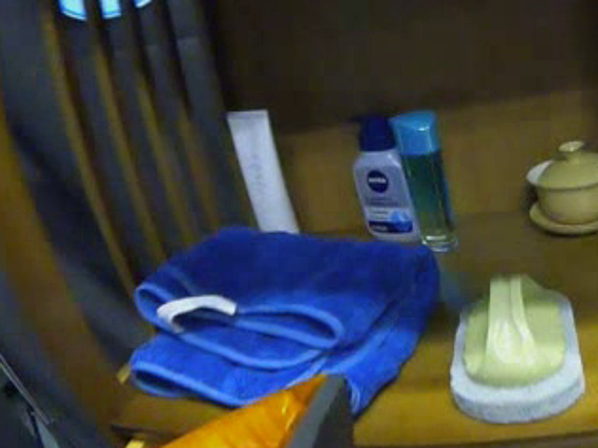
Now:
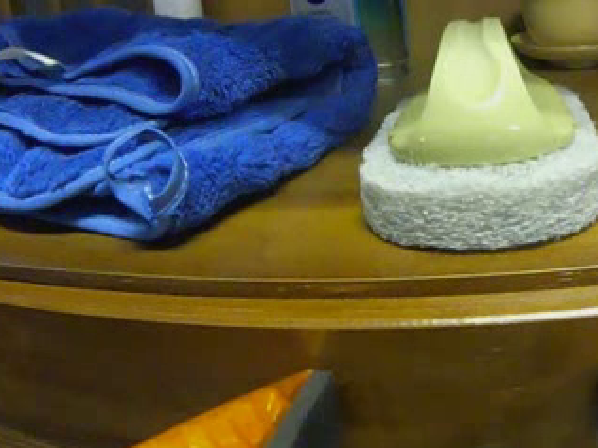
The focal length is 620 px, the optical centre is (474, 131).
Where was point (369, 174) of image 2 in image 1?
[456, 387]
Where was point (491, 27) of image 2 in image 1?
[516, 289]
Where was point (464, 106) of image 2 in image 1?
[505, 359]
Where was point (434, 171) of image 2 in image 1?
[491, 389]
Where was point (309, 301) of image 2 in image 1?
out of view
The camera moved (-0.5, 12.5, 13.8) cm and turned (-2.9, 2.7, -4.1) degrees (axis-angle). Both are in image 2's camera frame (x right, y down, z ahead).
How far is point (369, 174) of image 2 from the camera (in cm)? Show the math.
Same point in image 1: (456, 387)
Lens distortion: too large to triangulate
Depth by eye ≈ 17.2 cm
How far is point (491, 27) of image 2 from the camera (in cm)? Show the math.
Same point in image 1: (516, 289)
Lens distortion: too large to triangulate
Depth by eye ≈ 19.9 cm
